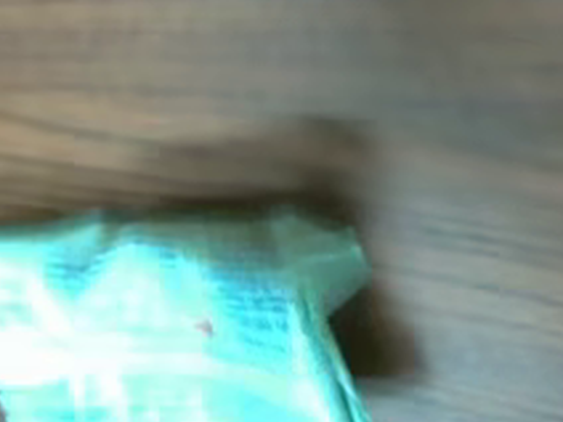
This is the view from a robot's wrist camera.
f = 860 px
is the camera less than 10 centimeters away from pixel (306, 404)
no

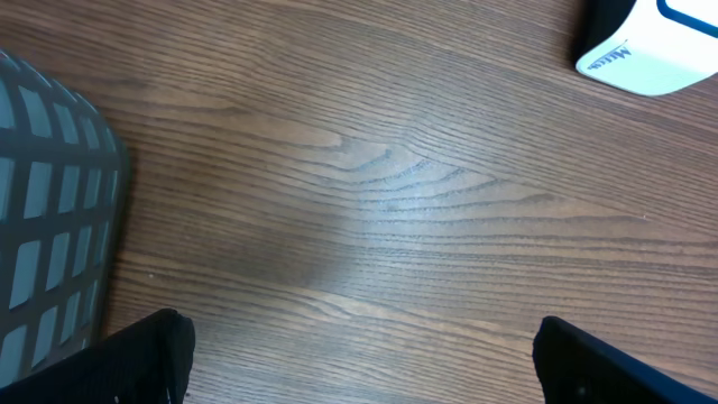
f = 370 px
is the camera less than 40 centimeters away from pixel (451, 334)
yes

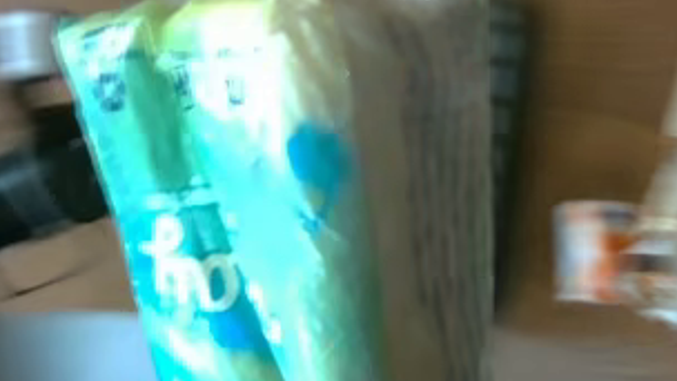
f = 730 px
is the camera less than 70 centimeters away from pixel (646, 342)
yes

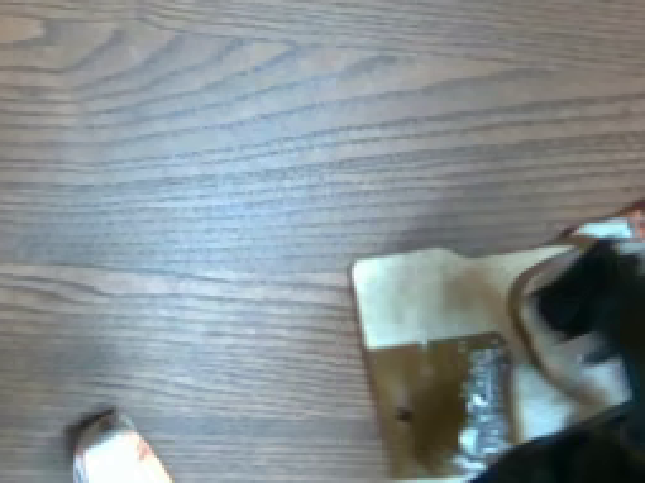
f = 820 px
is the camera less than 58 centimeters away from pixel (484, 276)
yes

